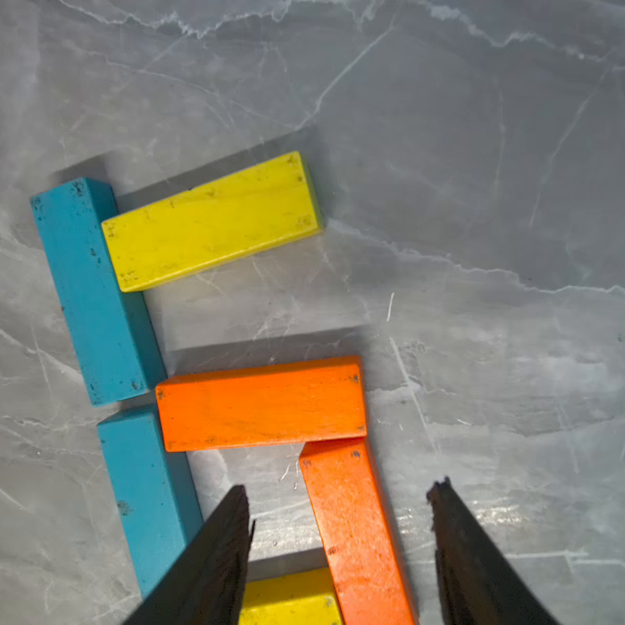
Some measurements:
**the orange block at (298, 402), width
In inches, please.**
I'd say 1.2 in.

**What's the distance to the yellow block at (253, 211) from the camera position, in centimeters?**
It's about 14.0 cm away.

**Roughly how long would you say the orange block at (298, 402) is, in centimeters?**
That's around 9.0 cm.

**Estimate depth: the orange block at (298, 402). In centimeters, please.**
It's 14.5 cm away.

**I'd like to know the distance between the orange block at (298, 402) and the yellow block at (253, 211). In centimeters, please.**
It's about 7.4 cm.

